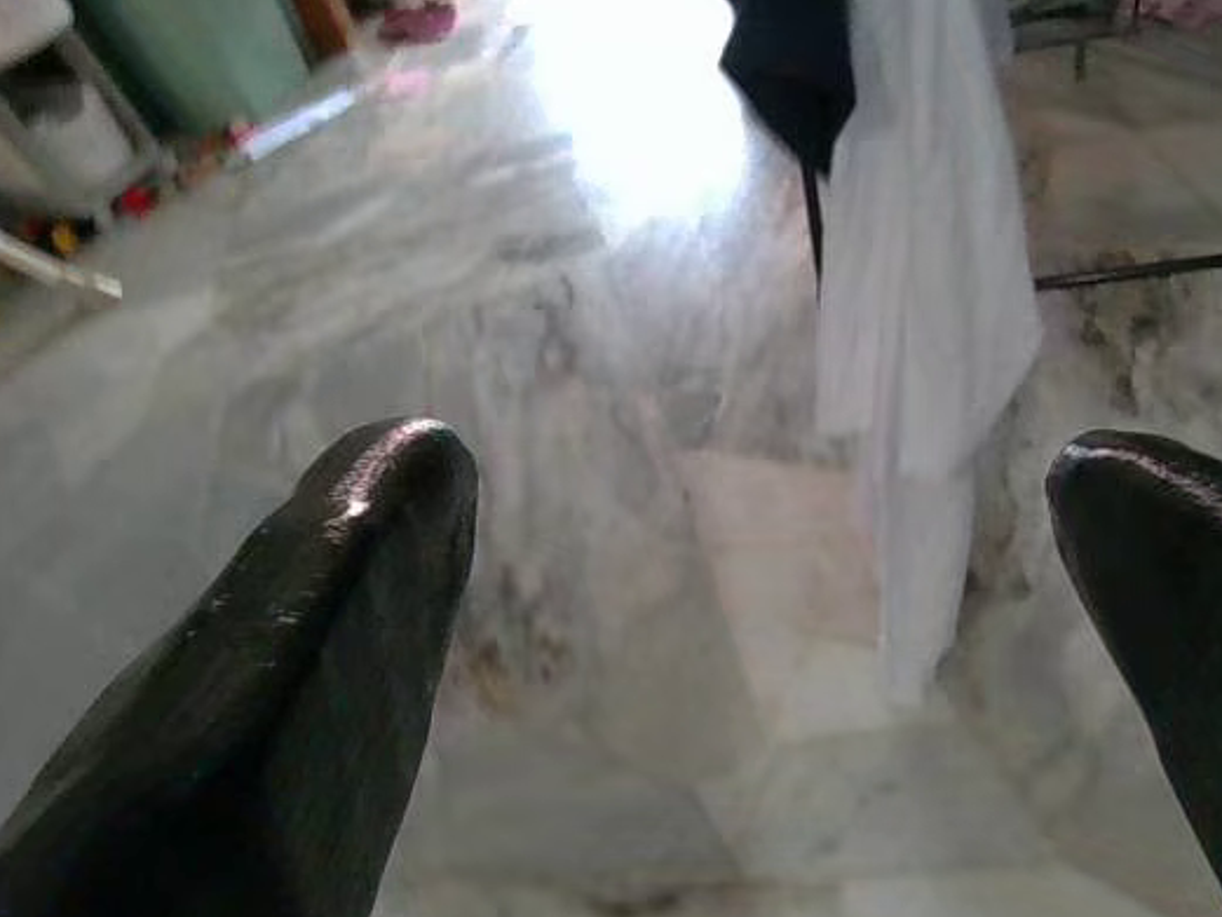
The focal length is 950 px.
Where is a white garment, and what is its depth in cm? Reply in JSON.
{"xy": [927, 345], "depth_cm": 53.0}
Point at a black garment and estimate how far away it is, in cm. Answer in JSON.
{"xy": [793, 17], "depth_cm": 41.3}
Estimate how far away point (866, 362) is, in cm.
54.9
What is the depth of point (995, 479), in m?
1.029
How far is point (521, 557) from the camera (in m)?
1.077
